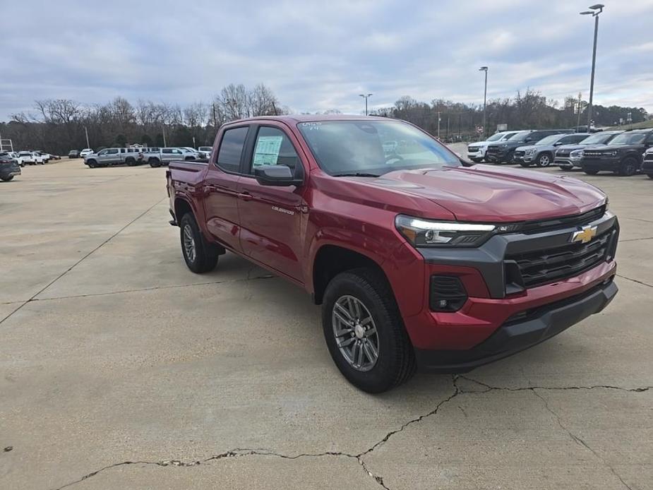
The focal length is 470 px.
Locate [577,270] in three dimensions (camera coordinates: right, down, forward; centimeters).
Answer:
(155, 16, 289)

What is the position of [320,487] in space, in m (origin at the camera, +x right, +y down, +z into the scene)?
(-0.03, 1.23, 2.37)

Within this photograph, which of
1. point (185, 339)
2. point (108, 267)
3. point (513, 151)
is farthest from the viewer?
point (513, 151)

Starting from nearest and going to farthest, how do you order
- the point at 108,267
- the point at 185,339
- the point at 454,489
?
the point at 454,489 < the point at 185,339 < the point at 108,267

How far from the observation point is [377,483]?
239 cm

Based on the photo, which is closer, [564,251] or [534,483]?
[534,483]

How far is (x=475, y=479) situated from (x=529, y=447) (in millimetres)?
444

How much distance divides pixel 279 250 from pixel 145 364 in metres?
1.42

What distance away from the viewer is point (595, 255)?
308 centimetres

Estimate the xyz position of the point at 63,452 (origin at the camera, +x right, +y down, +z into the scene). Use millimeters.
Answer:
(-1506, 1192, 2682)

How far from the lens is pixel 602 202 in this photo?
3.15 meters

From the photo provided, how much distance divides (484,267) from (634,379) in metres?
1.76

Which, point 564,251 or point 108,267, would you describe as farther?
point 108,267

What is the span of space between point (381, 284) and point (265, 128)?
2.23 meters

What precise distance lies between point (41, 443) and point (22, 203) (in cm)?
1560

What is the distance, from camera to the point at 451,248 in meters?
2.52

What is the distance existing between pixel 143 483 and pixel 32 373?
6.02ft

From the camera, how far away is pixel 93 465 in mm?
2574

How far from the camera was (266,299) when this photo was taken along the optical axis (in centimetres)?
520

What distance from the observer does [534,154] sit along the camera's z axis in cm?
2252

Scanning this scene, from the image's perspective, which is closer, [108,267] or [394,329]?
[394,329]

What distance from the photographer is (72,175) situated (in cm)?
3422

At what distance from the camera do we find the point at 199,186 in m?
5.52
